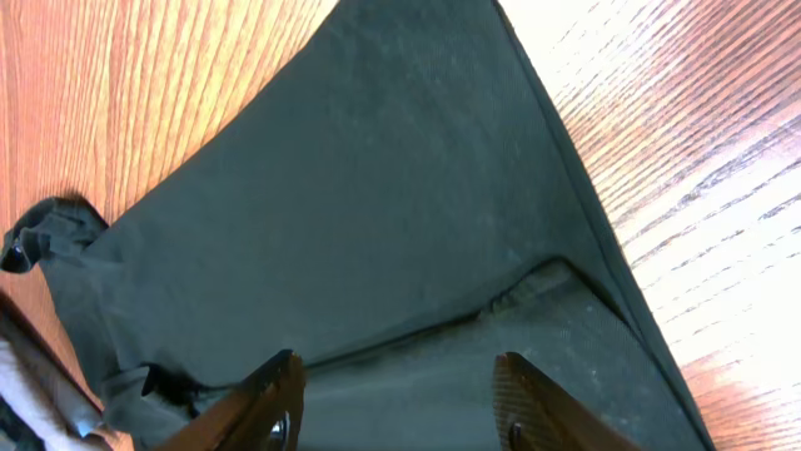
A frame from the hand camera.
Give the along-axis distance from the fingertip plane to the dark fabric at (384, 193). Estimated 13.8 centimeters.
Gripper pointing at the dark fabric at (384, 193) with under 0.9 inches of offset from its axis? Yes.
